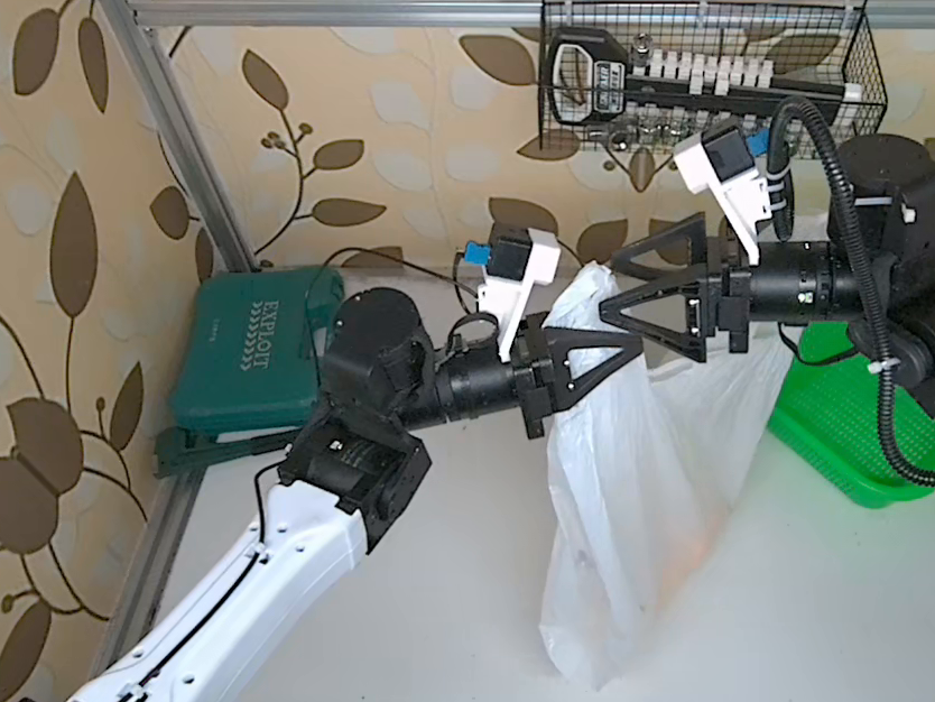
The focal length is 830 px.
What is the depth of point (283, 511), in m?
0.523
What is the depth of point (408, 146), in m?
1.102
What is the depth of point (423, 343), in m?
0.555
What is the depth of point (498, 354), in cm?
58.8
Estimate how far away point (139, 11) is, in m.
0.943
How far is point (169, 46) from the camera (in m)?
1.006
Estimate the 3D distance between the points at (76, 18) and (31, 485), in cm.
50.1
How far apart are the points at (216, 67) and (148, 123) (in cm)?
11.4
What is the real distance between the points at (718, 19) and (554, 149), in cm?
29.4
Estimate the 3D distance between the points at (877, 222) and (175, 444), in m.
0.892
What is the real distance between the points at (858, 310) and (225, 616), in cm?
43.7
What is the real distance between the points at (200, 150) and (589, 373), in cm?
75.4
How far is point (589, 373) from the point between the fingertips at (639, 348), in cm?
4.4
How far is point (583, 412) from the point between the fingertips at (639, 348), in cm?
6.7
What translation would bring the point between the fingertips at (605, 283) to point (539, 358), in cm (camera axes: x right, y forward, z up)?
-4.7, -2.8, -5.5
